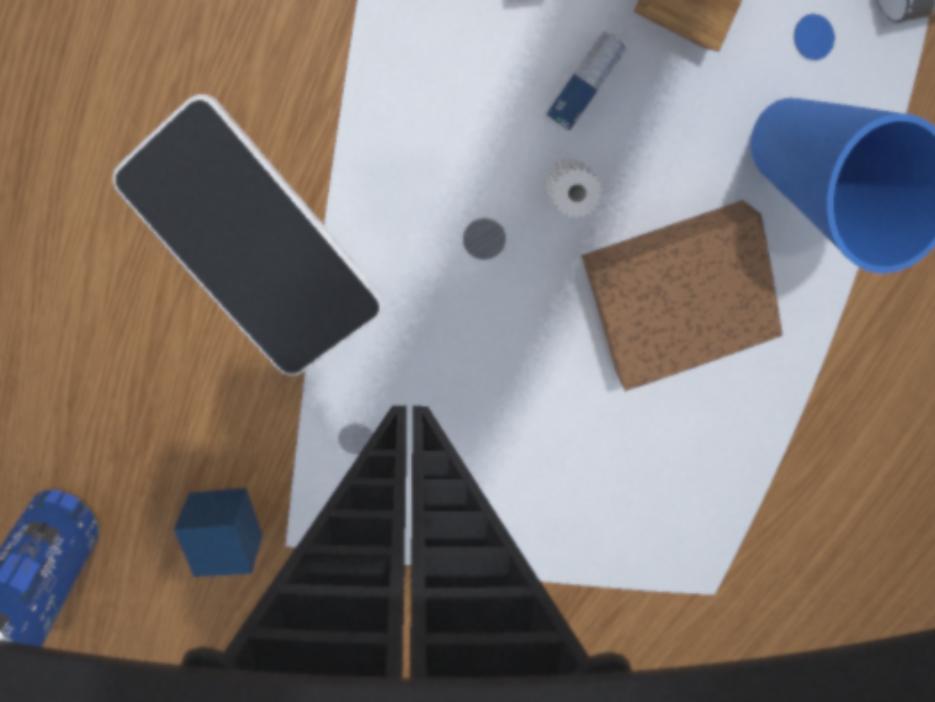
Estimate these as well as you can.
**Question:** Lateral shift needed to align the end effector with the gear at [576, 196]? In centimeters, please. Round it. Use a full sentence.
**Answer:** For the fingers to line up with the gear at [576, 196], the hand should shift 8 centimeters right.

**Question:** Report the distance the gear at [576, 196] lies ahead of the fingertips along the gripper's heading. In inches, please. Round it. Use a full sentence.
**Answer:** For the fingertips to be even with the gear at [576, 196], the arm must advance 10 inches.

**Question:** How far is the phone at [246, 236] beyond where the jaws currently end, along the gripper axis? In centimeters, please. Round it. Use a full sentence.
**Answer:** Along the tool axis, the phone at [246, 236] sits beyond the tool tip by 26 centimeters.

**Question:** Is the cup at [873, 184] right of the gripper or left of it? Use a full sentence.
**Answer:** To reach the cup at [873, 184], the hand has to go right.

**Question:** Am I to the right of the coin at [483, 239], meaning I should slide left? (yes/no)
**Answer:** No

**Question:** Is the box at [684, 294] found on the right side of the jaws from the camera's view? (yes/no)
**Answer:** Yes

